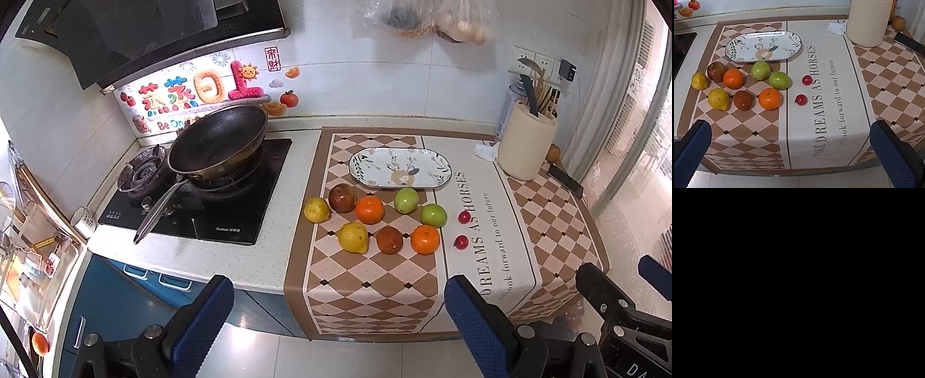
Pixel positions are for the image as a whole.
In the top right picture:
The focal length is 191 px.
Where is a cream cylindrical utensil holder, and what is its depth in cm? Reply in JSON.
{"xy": [869, 21], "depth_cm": 60.3}
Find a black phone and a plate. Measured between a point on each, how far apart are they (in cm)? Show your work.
Black phone: pixel (911, 44), depth ≈ 67.4 cm
Plate: pixel (792, 44), depth ≈ 69.6 cm
Difference in the image plane ≈ 49.5 cm
Depth difference = 69.6 − 67.4 = 2.2 cm
Straight-line distance = √(difference in the image plane² + depth difference²) = √(49.5² + 2.2²) = 49.5 cm
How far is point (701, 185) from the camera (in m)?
0.996
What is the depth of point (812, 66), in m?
0.631
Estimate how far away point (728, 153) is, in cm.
51.7
